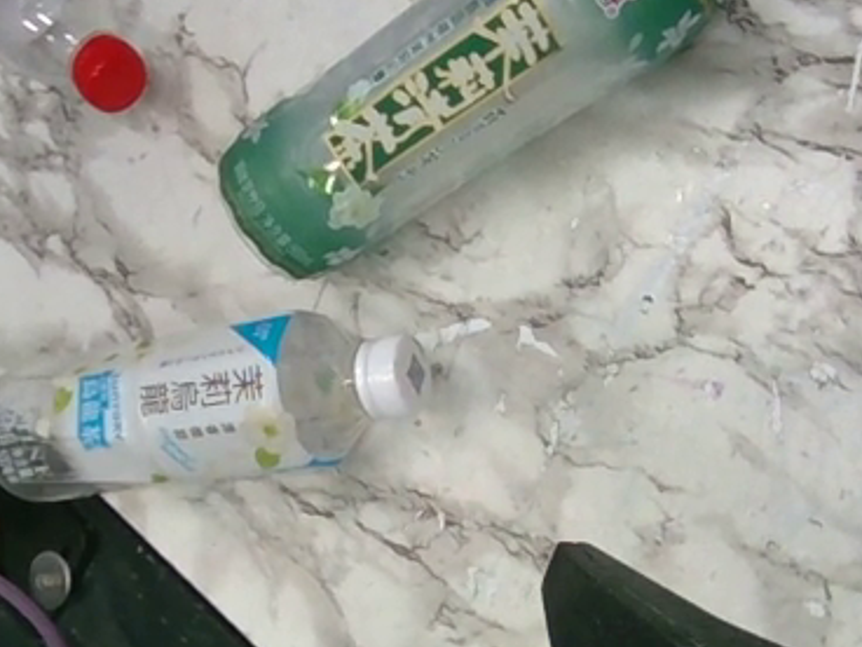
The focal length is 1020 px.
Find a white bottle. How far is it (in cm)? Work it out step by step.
Location: (249, 399)
Edge pixels: (194, 333), (214, 479)
Span in pixels = sqrt((214 - 194)^2 + (479 - 333)^2) = 147 px
Actual span: about 5.8 cm
Depth = focal length * actual span / span in pixels = 1020 * 5.8 / 147 = 40.2 cm
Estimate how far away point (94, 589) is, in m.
0.508
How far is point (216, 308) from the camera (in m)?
0.466
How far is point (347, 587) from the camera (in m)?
0.420
